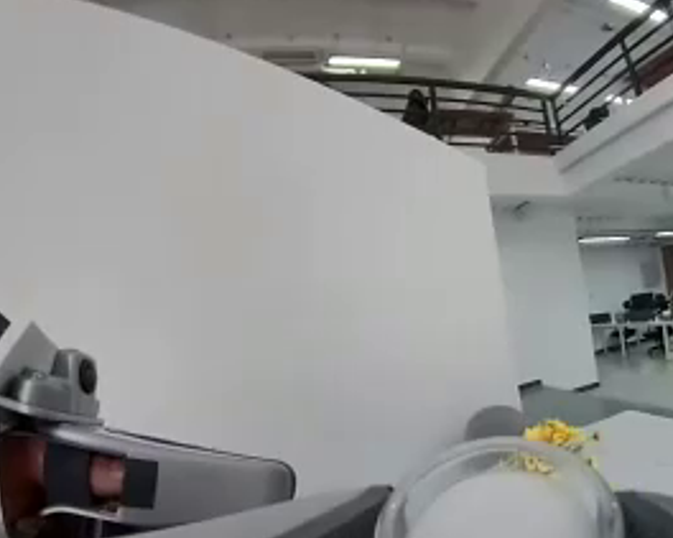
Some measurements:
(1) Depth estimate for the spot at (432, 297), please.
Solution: 180.8 centimeters.
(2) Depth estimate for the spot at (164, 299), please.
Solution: 160.2 centimeters.
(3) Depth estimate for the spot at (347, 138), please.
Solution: 195.6 centimeters.
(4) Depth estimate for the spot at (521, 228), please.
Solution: 492.4 centimeters.
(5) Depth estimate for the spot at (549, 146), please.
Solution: 399.7 centimeters.
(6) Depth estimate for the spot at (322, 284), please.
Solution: 173.2 centimeters.
